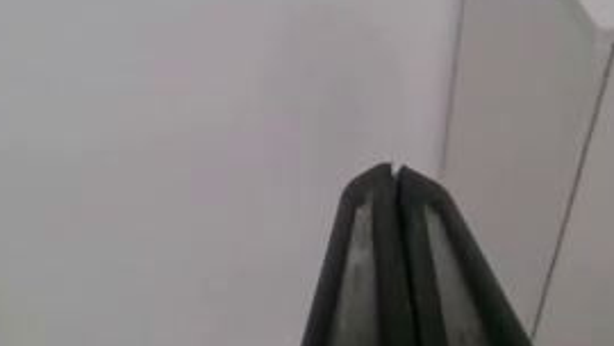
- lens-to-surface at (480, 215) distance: 60.1 cm
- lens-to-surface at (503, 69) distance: 52.3 cm
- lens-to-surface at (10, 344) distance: 91.2 cm
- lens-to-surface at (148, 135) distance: 72.0 cm
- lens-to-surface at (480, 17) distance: 58.3 cm
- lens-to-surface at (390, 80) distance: 69.4 cm
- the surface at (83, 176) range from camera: 74.8 cm
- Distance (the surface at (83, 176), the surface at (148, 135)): 8.6 cm
